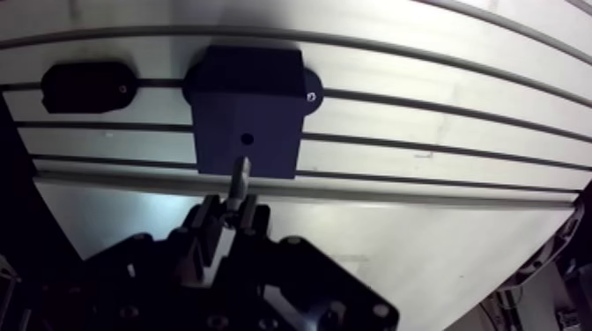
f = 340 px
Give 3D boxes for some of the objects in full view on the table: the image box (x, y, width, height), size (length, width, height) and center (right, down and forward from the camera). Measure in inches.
1. black plastic part: [41, 62, 98, 52], [4.0, 1.6, 0.8], [-7.3, -2.8, 10.0] in

